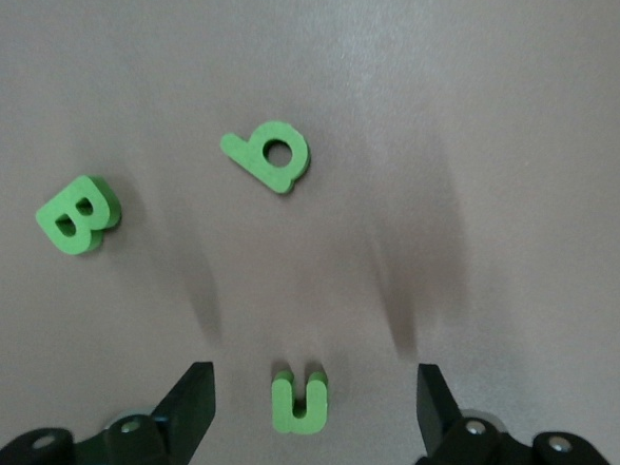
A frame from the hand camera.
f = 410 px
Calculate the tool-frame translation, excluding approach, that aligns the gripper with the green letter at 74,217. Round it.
left: 10 centimeters and up: 7 centimeters
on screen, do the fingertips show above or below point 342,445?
above
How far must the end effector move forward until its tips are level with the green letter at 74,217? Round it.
1 centimeter
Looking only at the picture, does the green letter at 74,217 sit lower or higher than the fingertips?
higher
